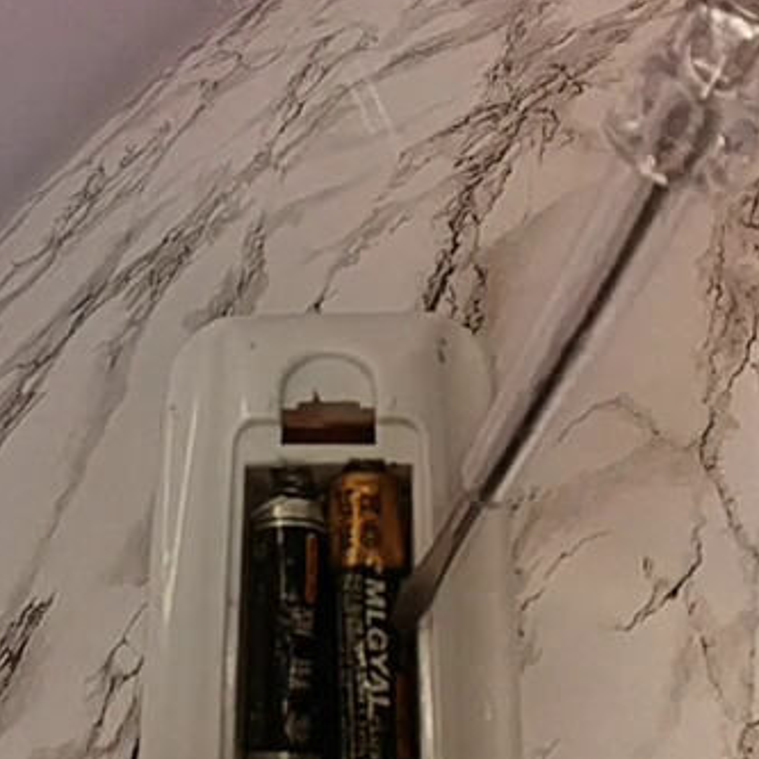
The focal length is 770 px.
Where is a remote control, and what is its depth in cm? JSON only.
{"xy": [203, 586], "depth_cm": 9.4}
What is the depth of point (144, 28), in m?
0.585
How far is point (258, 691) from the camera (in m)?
0.089
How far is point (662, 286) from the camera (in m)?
0.223
